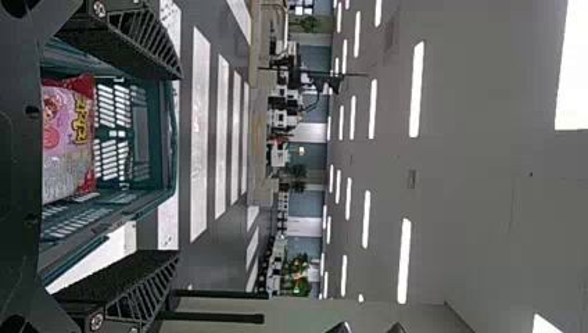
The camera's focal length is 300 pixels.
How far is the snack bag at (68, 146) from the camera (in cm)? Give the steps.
Actual size ~ 16.1 cm
Edges: (68, 79), (69, 195)
Size in the image = sqrt((69 - 68)**2 + (195 - 79)**2) = 116 px
Depth = focal length * actual size / size in the image = 300 * 16.1 / 116 = 41.6 cm
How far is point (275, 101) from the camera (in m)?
9.22
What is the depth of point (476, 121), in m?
2.70
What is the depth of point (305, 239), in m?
13.62
